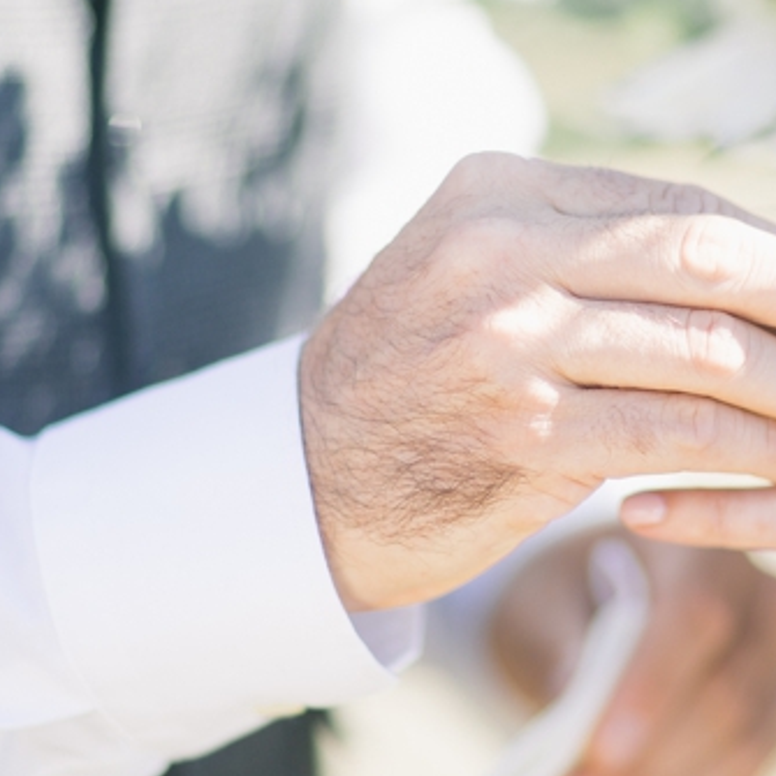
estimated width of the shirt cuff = 6.4 centimetres
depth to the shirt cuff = 40.5 centimetres
